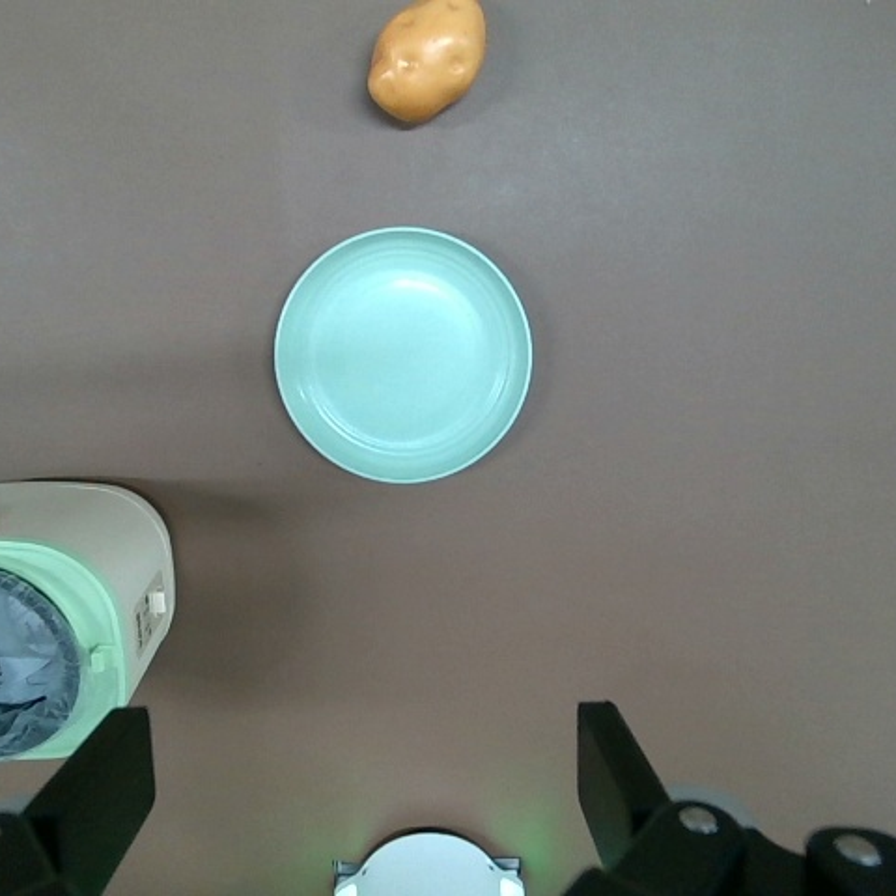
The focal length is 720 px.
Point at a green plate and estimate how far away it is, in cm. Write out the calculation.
Pixel: (402, 335)
Endpoints: (275, 355), (531, 355)
Size in the image = 531 − 275 = 256 px
Actual size ≈ 20.1 cm
Depth = focal length × actual size ÷ size in the image = 720 × 20.1 ÷ 256 = 56.5 cm
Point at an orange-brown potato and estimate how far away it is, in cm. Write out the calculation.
Pixel: (428, 56)
Endpoints: (372, 62), (480, 62)
Size in the image = 480 − 372 = 108 px
Actual size ≈ 7.4 cm
Depth = focal length × actual size ÷ size in the image = 720 × 7.4 ÷ 108 = 49.3 cm
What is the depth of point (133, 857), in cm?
71.5
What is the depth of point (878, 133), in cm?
54.5
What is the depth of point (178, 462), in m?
0.605
